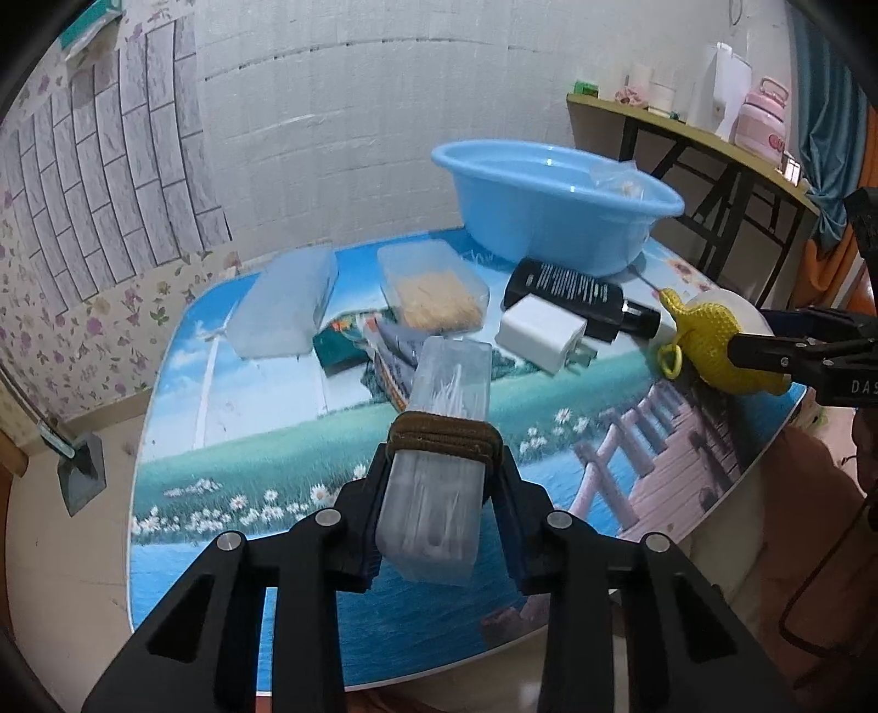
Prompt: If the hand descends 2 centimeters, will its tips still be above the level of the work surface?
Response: yep

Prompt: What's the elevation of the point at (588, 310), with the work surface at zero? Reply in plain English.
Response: It's 2.2 centimeters up.

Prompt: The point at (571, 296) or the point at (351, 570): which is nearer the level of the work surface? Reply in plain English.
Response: The point at (571, 296) is lower.

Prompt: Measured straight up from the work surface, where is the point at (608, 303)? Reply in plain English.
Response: Its height is 2.4 centimeters.

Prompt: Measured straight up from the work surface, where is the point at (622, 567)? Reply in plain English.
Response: Its height is 7.5 centimeters.

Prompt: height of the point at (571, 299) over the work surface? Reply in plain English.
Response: It's 2.3 centimeters up.

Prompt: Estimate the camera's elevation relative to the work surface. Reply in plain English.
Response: It's 14.9 centimeters up.

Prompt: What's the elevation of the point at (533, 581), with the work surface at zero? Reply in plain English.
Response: It's 7.2 centimeters up.

